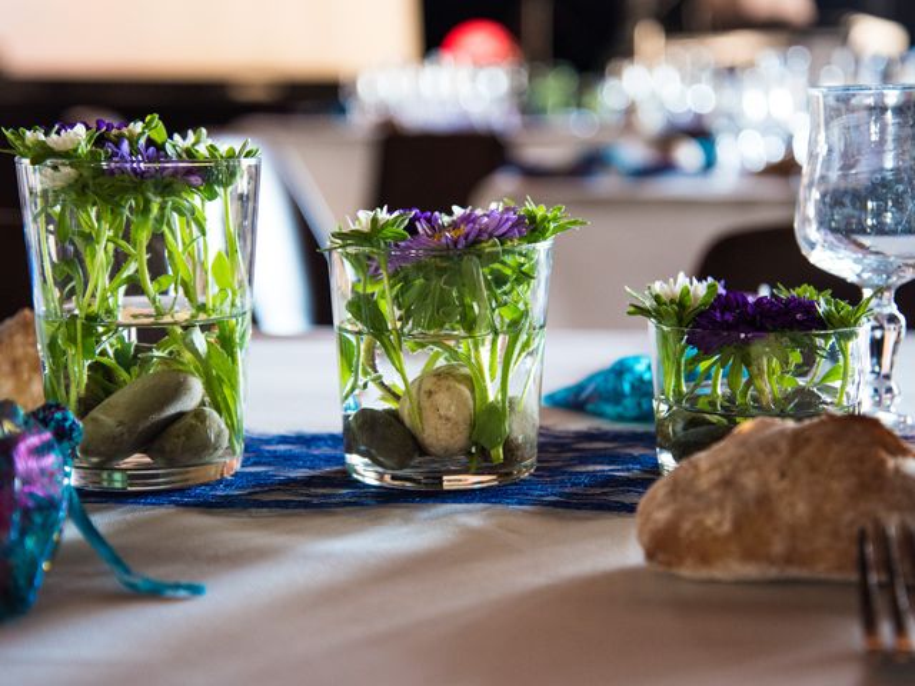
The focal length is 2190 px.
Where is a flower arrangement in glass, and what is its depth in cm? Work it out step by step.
Location: (443, 342)
Opposite edges: (426, 488), (458, 207)
Span in pixels = sqrt((458 - 426)^2 + (488 - 207)^2) = 283 px
Actual span: about 10.4 cm
Distance = focal length * actual span / span in pixels = 2190 * 10.4 / 283 = 80.5 cm
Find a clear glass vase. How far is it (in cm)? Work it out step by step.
Location: (143, 310)
Opposite edges: (129, 165), (163, 488)
Span in pixels = sqrt((163 - 129)^2 + (488 - 165)^2) = 325 px
Actual span: about 12.1 cm
Distance = focal length * actual span / span in pixels = 2190 * 12.1 / 325 = 81.5 cm
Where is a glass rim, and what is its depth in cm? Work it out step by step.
Location: (135, 162)
Opposite edges: (17, 165), (260, 159)
Span in pixels = sqrt((260 - 17)^2 + (165 - 159)^2) = 243 px
Actual span: about 9.0 cm
Distance = focal length * actual span / span in pixels = 2190 * 9.0 / 243 = 81.1 cm
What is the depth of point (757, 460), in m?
0.718
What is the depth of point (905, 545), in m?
0.692
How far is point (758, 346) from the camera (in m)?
0.800
